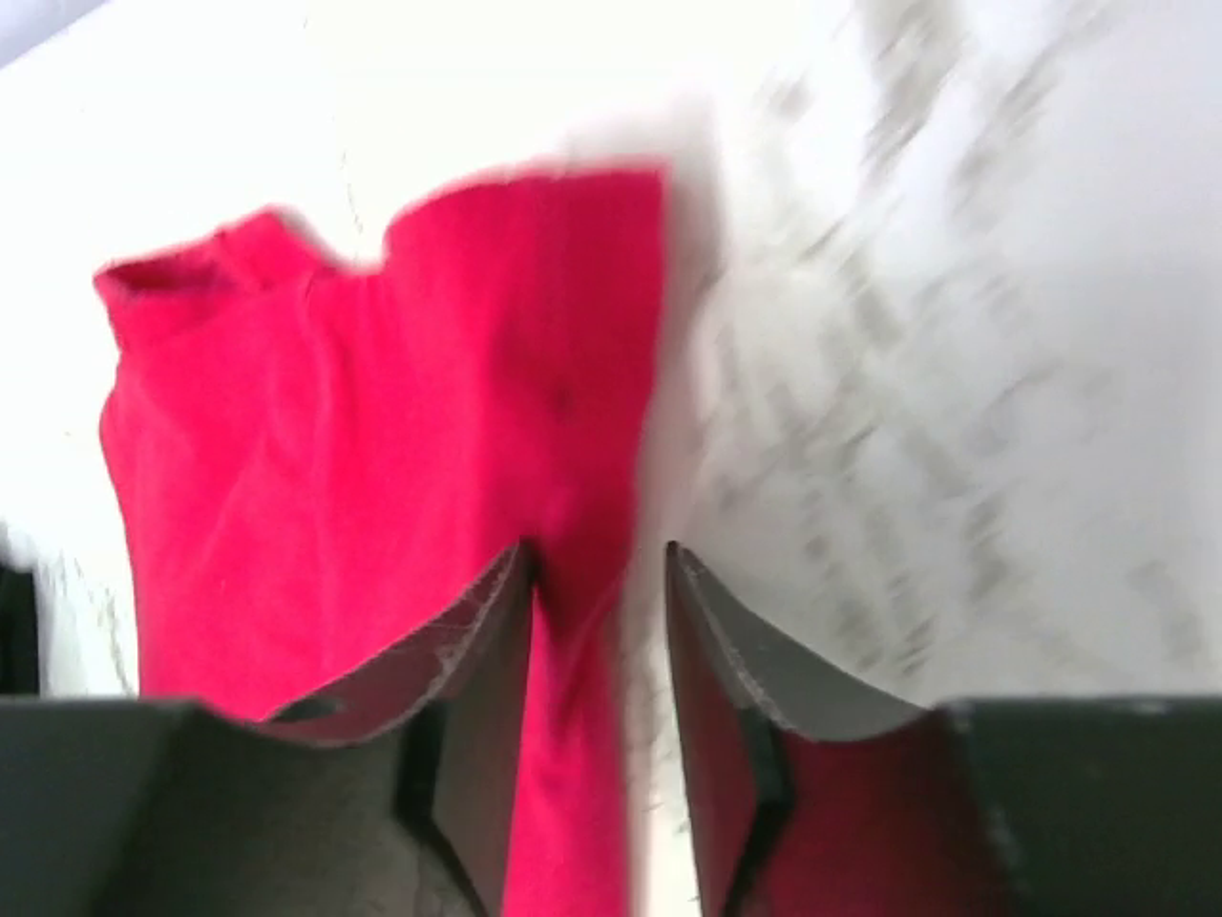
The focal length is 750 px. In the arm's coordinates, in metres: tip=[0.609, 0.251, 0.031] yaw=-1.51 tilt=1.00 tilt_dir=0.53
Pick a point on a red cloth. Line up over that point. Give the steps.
Red cloth: pixel (333, 438)
Where the gripper would land: (597, 564)
Offset right in the picture ≈ -0.085 m
Offset up in the picture ≈ 0.026 m
Picture right, in the arm's axes = (cos(yaw), sin(yaw)) = (cos(-1.51), sin(-1.51)) = (0.061, -0.998)
Picture up, in the arm's axes = (-sin(yaw), cos(yaw)) = (0.998, 0.061)
Move = offset right × picture right + offset up × picture up = -0.085 × (0.061, -0.998) + 0.026 × (0.998, 0.061) = (0.021, 0.086) m
Target = tip + move = (0.609, 0.251) + (0.021, 0.086) = (0.630, 0.337) m
Distance to move = √(0.021² + 0.086²) = 0.089 m
Already lined up (within 0.02 m)? 0.089 ≥ 0.02, so no
